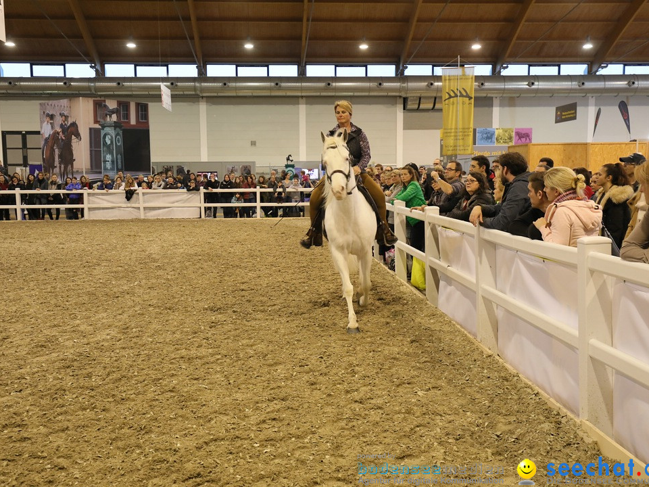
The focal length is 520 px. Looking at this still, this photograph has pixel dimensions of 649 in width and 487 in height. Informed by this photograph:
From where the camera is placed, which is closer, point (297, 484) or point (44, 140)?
point (297, 484)

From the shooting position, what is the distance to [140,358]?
4713 mm

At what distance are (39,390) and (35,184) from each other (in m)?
19.7

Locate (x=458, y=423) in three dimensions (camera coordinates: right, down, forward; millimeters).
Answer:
(869, 1175, 3413)

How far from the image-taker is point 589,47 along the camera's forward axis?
26144 mm

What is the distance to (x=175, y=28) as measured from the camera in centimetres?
2450

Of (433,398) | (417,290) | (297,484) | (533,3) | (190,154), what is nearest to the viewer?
(297,484)

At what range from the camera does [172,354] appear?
4830 mm

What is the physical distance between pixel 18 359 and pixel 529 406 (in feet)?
14.3

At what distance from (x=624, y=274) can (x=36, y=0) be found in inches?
1005

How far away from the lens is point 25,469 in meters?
2.86

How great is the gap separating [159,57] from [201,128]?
3.97m

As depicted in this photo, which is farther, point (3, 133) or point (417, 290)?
point (3, 133)

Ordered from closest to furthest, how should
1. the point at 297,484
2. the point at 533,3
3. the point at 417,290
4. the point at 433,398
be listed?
1. the point at 297,484
2. the point at 433,398
3. the point at 417,290
4. the point at 533,3

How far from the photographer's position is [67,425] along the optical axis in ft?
11.2

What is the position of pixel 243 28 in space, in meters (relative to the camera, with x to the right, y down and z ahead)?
(-3.91, -10.28, 24.75)

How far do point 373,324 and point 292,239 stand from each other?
782 cm

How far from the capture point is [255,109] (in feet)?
89.1

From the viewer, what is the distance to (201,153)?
1071 inches

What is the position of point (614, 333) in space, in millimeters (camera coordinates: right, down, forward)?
(1625, 506, 2959)

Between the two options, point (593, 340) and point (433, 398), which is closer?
point (593, 340)

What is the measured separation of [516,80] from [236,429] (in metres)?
25.9

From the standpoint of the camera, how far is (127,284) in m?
7.93
